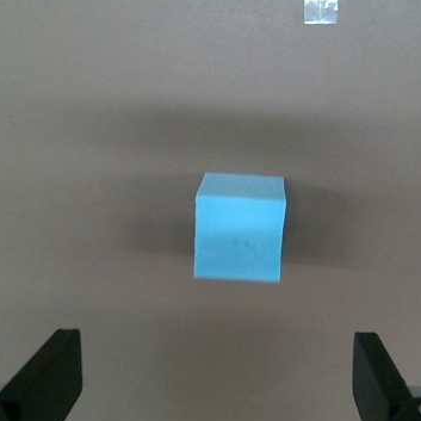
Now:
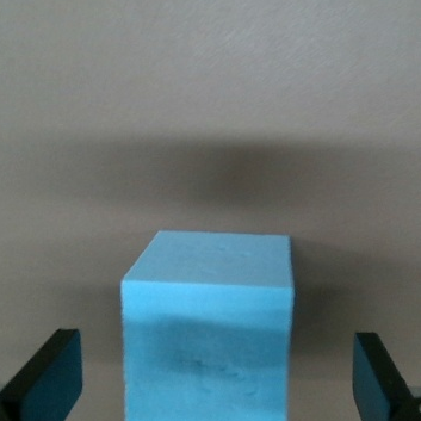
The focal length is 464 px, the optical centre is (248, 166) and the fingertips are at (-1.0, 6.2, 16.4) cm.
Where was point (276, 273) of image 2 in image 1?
[276, 194]
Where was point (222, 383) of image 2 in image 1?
[247, 251]
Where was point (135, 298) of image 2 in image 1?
[203, 204]
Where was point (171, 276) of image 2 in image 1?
[218, 189]
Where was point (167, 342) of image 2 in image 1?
[218, 228]
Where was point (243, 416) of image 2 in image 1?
[257, 269]
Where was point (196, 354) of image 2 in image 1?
[234, 235]
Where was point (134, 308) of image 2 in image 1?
[201, 209]
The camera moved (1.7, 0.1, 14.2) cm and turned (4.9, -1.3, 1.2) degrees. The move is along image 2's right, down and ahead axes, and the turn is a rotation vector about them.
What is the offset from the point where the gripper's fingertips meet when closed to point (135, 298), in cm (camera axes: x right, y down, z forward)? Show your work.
In image 1: (203, 204)
Lens distortion: small
Without the rotation = (203, 204) rotated by (-4.9, 1.3, -1.2) degrees = (214, 245)
Parallax in x = 214 - 135 = 79 px
Pixels from centre = 214 - 248 = -34 px
Depth = (focal length * move right - pixels from centre * move ahead) / parallax = (464 * 1.7 - (-34) * 14.2) / 79 = (788.8 - (-482.8)) / 79 = 1271.6 / 79 = 16.1 cm
Right of the camera = (x - centre x) * depth / focal length = (135 - 248) * 16.1 / 464 = -3.9 cm
Down from the camera = (y - centre y) * depth / focal length = (298 - 166) * 16.1 / 464 = 4.6 cm
Offset = (right, down, depth) - fingertips = (-3.9, 4.6, 16.1) - (-1.0, 6.2, 16.4) = (-2.9, -1.6, -0.3) cm
Would the fingertips close on that exact spot? maybe
